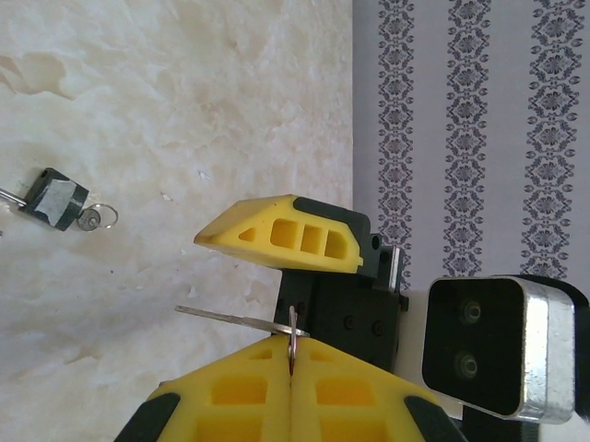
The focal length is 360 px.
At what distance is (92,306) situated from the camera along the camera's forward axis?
263mm

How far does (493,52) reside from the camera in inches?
25.57

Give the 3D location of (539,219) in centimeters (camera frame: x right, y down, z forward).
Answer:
(45.0, -0.8, 64.3)

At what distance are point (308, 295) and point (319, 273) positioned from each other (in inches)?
0.49

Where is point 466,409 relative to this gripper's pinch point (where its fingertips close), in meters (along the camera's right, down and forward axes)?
(0.059, 0.028, 0.027)

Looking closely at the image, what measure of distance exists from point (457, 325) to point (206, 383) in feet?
0.32

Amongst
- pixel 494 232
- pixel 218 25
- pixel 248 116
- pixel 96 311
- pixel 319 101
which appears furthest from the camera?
pixel 494 232

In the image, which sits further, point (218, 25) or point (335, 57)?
point (335, 57)

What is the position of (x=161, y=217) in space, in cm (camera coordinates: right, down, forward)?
(-11.1, -0.5, 31.6)

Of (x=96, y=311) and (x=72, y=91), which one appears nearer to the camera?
(x=72, y=91)

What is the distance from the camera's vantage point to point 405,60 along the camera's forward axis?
28.52 inches

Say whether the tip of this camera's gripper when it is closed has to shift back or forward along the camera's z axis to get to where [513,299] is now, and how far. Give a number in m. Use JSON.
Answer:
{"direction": "forward", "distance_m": 0.020}

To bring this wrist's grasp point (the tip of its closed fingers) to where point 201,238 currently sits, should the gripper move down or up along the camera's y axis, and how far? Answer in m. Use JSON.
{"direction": "up", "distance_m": 0.029}

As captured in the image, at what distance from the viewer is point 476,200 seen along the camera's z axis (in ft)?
2.26

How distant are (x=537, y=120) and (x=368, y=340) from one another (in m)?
0.66

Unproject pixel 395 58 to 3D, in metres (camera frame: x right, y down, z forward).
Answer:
(0.216, -0.337, 0.733)

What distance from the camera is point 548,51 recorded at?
61.1cm

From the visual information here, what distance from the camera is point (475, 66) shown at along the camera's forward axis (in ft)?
2.18

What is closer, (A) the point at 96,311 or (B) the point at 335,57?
(A) the point at 96,311

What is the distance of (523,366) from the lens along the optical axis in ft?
0.34

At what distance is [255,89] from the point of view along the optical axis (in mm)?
433

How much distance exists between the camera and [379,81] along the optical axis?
75.3 centimetres

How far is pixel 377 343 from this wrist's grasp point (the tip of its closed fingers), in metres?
0.07

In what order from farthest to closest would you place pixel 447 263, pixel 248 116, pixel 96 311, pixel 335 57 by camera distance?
pixel 447 263
pixel 335 57
pixel 248 116
pixel 96 311

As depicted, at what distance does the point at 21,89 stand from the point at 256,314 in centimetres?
32.8

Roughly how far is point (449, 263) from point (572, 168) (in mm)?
265

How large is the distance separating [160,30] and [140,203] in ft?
0.49
